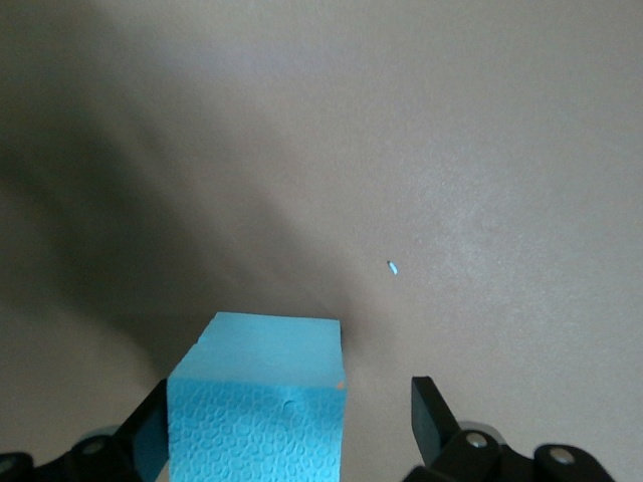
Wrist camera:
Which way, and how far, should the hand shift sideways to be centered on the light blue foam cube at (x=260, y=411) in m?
left by 0.009m
